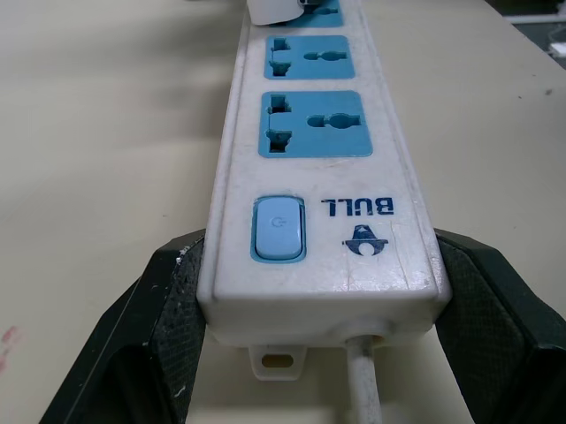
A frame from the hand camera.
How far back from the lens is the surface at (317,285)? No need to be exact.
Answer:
8 centimeters.
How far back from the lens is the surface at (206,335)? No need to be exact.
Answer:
11 centimeters.
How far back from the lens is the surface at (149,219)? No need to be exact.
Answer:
13 centimeters.
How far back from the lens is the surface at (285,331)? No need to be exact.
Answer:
8 centimeters.
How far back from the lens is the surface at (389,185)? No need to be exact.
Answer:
9 centimeters.
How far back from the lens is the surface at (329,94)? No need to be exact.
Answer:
12 centimeters.
